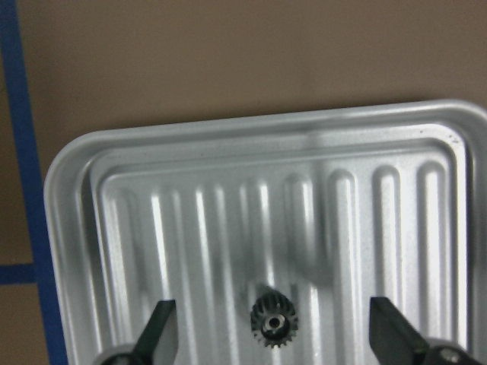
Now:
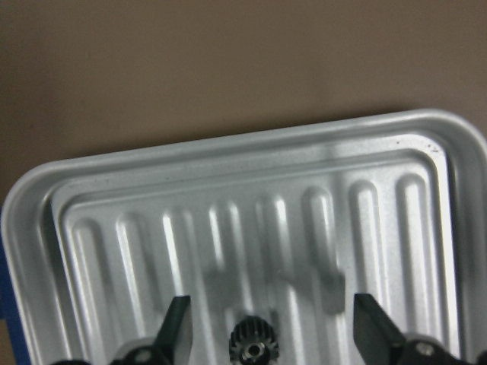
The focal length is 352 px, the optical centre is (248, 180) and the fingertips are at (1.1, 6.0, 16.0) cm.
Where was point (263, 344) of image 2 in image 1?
[283, 316]
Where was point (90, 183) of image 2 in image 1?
[129, 156]
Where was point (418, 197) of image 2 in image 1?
[437, 184]
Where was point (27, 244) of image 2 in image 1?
[66, 210]
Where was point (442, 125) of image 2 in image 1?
[464, 116]
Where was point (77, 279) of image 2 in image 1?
[109, 247]
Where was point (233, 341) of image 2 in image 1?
[256, 312]
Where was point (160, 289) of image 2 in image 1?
[188, 260]
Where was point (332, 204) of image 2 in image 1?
[357, 187]
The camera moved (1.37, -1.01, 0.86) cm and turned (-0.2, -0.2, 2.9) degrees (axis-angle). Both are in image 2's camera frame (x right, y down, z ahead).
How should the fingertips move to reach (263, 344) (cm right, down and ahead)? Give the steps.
Same point in image 1: (283, 316)
Lens distortion: small
Corrected for the turn = (283, 316) rotated by (0.2, 0.2, -2.9) degrees = (291, 313)
Parallax in y = 313 - 344 = -31 px
Pixels from centre = 313 - 180 = 133 px
Depth = (focal length × move down - pixels from centre × move ahead) / parallax = (352 × (-1.01) - 133 × 0.86) / (-31) = (-355.52 - 114.38) / (-31) = -469.9 / (-31) = 15.2 cm
Right of the camera = (x - centre x) × depth / focal length = (263 - 248) × 15.2 / 352 = 0.6 cm
Down from the camera = (y - centre y) × depth / focal length = (344 - 180) × 15.2 / 352 = 7.1 cm
Offset = (right, down, depth) - fingertips = (0.6, 7.1, 15.2) - (1.1, 6.0, 16.0) = (-0.5, 1.1, -0.8) cm
Between the fingers? maybe
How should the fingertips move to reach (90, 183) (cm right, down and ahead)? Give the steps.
Same point in image 1: (129, 156)
Lens distortion: small
Corrected for the turn = (129, 156) rotated by (0.2, 0.2, -2.9) degrees = (129, 161)
Parallax in x = 129 - 90 = 39 px
Pixels from centre = 129 - 248 = -119 px
Depth = (focal length × move right - pixels from centre × move ahead) / parallax = (352 × 1.37 - (-119) × 0.86) / 39 = (482.24 - (-102.34)) / 39 = 584.58 / 39 = 15.0 cm
Right of the camera = (x - centre x) × depth / focal length = (90 - 248) × 15.0 / 352 = -6.7 cm
Down from the camera = (y - centre y) × depth / focal length = (183 - 180) × 15.0 / 352 = 0.1 cm
Offset = (right, down, depth) - fingertips = (-6.7, 0.1, 15.0) - (1.1, 6.0, 16.0) = (-7.8, -5.9, -1.0) cm
Between the fingers? no
